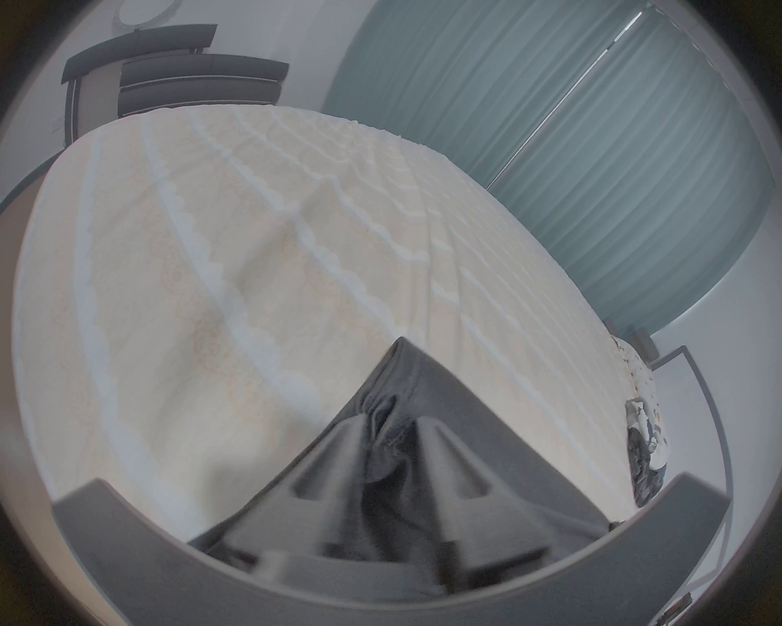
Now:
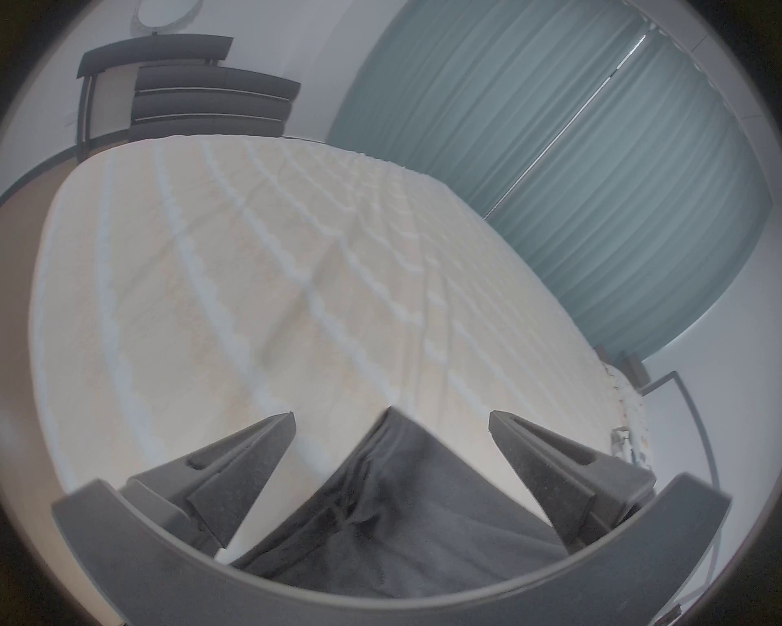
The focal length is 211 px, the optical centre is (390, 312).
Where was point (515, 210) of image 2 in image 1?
[516, 180]
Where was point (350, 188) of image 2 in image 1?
[343, 146]
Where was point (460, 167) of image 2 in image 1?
[457, 139]
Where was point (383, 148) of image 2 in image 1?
[377, 125]
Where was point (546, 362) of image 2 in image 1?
[560, 322]
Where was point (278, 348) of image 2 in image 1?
[259, 275]
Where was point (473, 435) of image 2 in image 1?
[496, 385]
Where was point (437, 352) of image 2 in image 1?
[447, 293]
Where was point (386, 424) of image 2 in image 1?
[392, 363]
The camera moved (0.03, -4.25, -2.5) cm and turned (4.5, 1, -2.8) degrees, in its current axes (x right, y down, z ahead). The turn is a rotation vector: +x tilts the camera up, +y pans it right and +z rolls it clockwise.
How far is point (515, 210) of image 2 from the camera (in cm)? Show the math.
Same point in image 1: (516, 180)
Lens distortion: too large to triangulate
Depth ≈ 123.5 cm
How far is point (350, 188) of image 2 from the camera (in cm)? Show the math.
Same point in image 1: (343, 146)
Lens distortion: too large to triangulate
Depth ≈ 36.4 cm
